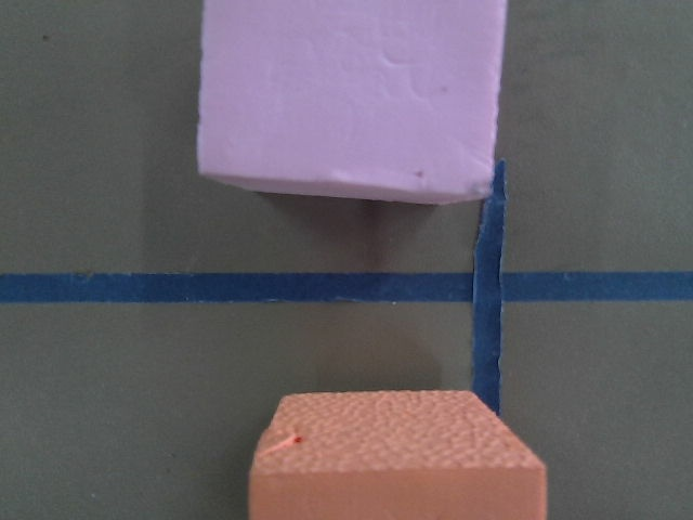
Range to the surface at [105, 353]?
16.8 centimeters or so.

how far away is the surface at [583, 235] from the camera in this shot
It's roughly 16.6 centimeters from the lens.

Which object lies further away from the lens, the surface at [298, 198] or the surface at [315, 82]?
I'd go with the surface at [298, 198].

